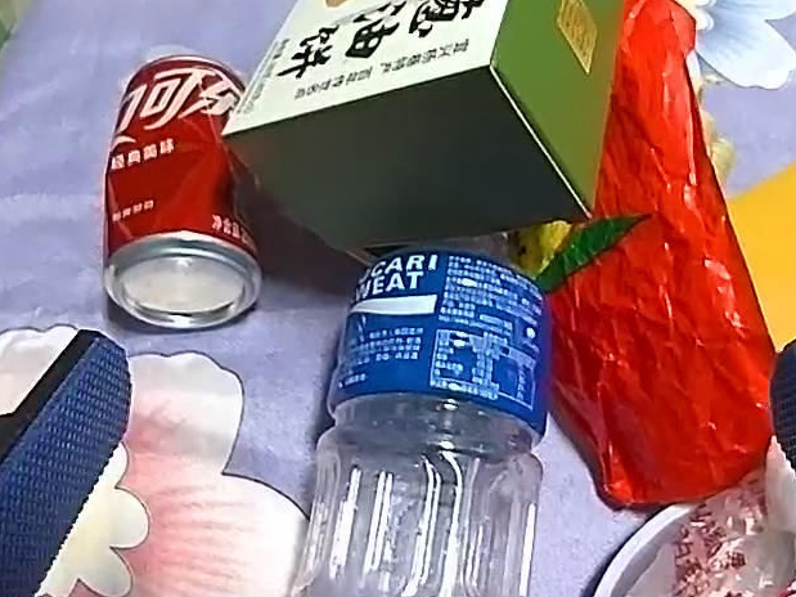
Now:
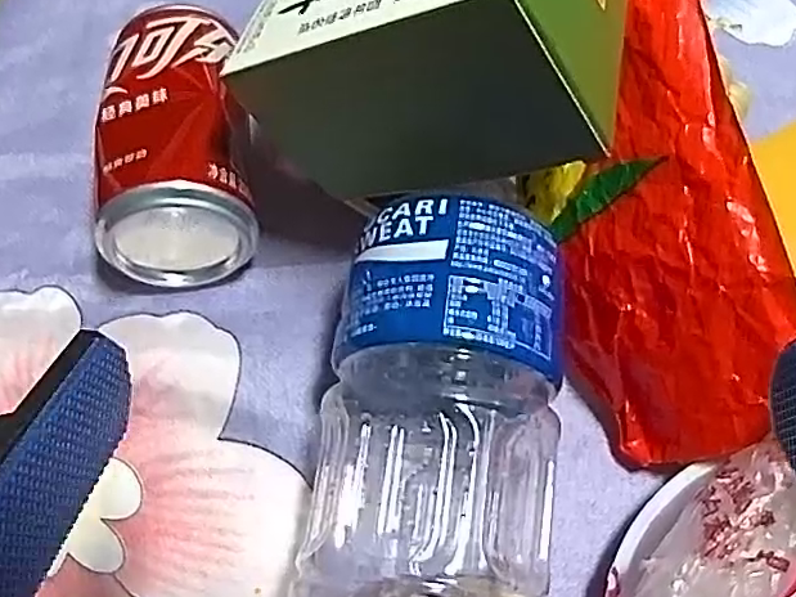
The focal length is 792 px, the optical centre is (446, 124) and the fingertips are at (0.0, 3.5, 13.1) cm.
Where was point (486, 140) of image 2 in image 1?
[472, 201]
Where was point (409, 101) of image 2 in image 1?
[399, 165]
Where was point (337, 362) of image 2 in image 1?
[333, 406]
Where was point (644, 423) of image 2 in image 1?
[627, 466]
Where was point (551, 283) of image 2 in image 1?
[535, 335]
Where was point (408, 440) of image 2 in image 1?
[396, 484]
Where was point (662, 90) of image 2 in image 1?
[646, 148]
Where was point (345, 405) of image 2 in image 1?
[337, 449]
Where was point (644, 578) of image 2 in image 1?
out of view
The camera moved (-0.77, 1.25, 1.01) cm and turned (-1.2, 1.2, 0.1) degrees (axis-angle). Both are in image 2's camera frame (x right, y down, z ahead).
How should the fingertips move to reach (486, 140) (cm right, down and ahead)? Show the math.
Same point in image 1: (472, 201)
Lens distortion: small
With the camera's turn undone = (472, 201) rotated by (1.2, -1.2, -0.1) degrees = (455, 184)
Disparity in y = 184 - 140 = 44 px
Pixels from centre = 184 - 124 = 60 px
Depth = (focal length · move down - pixels from centre · move ahead) / disparity = (792 · 1.25 - 60 · 1.01) / 44 = (990 - 60.6) / 44 = 929.4 / 44 = 21.1 cm
Right of the camera = (x - centre x) · depth / focal length = (486 - 446) · 21.1 / 792 = 1.1 cm
Down from the camera = (y - centre y) · depth / focal length = (140 - 124) · 21.1 / 792 = 0.4 cm
From the fingertips = (right, down, depth) - fingertips = (1.1, 0.4, 21.1) - (0.0, 3.5, 13.1) = (1.1, -3.1, 8.0) cm
Between the fingers? no
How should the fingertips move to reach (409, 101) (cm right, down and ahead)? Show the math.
Same point in image 1: (399, 165)
Lens distortion: small
With the camera's turn undone = (399, 165) rotated by (1.2, -1.2, -0.1) degrees = (382, 149)
Disparity in y = 149 - 101 = 48 px
Pixels from centre = 149 - 124 = 25 px
Depth = (focal length · move down - pixels from centre · move ahead) / disparity = (792 · 1.25 - 25 · 1.01) / 48 = (990 - 25.25) / 48 = 964.75 / 48 = 20.1 cm
Right of the camera = (x - centre x) · depth / focal length = (409 - 446) · 20.1 / 792 = -0.9 cm
Down from the camera = (y - centre y) · depth / focal length = (101 - 124) · 20.1 / 792 = -0.6 cm
From the fingertips = (right, down, depth) - fingertips = (-0.9, -0.6, 20.1) - (0.0, 3.5, 13.1) = (-0.9, -4.1, 7.0) cm
Between the fingers? no
